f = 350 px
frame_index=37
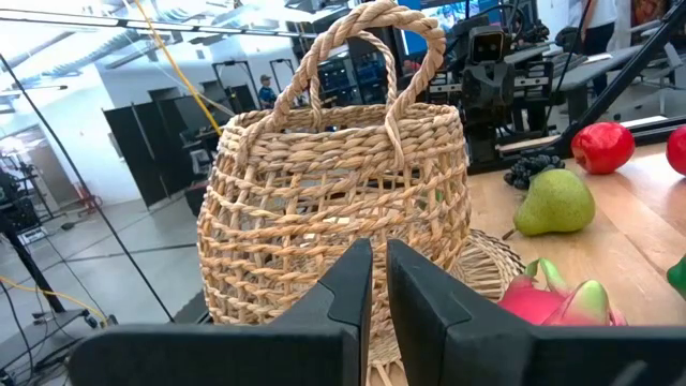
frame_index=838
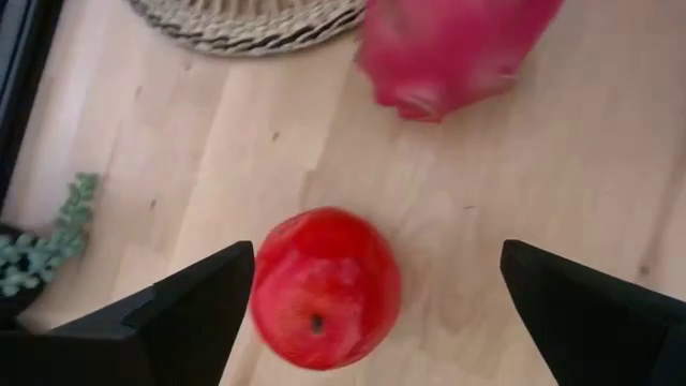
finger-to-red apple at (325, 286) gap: 0.055 metres
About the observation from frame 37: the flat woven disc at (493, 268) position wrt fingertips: Right: 0.154 metres, then down: 0.152 metres, then forward: 0.239 metres
